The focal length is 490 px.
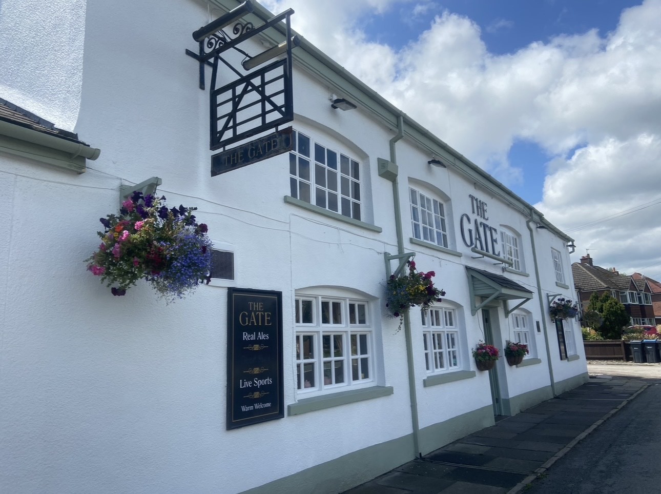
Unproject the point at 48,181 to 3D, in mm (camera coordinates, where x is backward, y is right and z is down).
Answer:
(-4258, -2422, -560)

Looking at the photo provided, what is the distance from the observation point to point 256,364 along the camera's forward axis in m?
5.74

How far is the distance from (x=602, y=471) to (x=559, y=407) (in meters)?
6.58

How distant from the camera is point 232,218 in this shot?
230 inches

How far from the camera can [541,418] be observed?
1188 centimetres

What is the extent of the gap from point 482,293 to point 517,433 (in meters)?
2.97

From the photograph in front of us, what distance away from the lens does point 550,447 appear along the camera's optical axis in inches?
353

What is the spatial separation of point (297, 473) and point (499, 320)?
8.04 metres

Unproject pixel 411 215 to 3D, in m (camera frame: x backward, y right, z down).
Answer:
(-9.73, 1.59, -0.61)

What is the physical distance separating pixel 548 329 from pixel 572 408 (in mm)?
3274

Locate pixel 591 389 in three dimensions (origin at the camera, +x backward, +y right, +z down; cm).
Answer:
(-1719, 905, 495)

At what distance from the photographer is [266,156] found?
16.1 feet

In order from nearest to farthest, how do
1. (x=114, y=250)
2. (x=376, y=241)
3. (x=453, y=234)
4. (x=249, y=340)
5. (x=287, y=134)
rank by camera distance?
1. (x=114, y=250)
2. (x=287, y=134)
3. (x=249, y=340)
4. (x=376, y=241)
5. (x=453, y=234)

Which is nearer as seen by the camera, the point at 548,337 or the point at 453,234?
the point at 453,234

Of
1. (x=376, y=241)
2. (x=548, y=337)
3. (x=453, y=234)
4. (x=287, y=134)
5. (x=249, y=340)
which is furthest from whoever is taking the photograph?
(x=548, y=337)

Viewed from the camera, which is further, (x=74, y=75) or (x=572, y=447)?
(x=572, y=447)

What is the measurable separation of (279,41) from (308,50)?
1.87 feet

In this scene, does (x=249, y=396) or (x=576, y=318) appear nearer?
(x=249, y=396)

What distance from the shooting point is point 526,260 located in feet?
51.4

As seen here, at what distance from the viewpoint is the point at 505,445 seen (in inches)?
361

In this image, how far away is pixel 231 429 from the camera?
17.4 ft

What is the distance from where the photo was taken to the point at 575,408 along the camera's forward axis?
524 inches

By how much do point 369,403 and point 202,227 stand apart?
4.15 meters
